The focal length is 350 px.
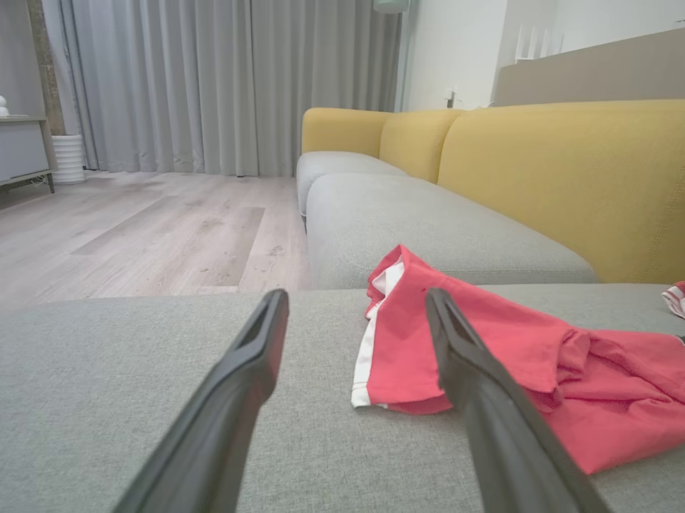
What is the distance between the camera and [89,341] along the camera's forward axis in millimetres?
318

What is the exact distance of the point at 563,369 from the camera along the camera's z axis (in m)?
0.255

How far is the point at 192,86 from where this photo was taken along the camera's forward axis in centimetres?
327.1

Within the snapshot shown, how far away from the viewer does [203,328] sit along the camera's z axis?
33.8 centimetres

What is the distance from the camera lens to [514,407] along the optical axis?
0.214 feet

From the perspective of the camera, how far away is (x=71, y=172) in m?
2.677

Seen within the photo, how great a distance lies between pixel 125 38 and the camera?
308.4cm

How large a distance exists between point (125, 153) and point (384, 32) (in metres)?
2.714

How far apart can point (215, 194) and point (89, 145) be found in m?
1.688

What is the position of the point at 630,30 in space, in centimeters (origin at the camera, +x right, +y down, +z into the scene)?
(107.8, -85.3, 124.7)

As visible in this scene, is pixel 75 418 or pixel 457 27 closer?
pixel 75 418

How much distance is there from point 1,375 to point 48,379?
44 millimetres

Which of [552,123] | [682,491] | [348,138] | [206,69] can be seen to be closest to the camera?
[682,491]

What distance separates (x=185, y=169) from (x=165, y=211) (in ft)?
5.193

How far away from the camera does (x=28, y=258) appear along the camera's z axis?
4.540ft

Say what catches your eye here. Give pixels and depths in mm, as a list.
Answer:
- garment (540,356): 242 mm

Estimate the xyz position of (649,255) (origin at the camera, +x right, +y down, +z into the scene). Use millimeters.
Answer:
(609, -3, 654)

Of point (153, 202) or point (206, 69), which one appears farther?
point (206, 69)
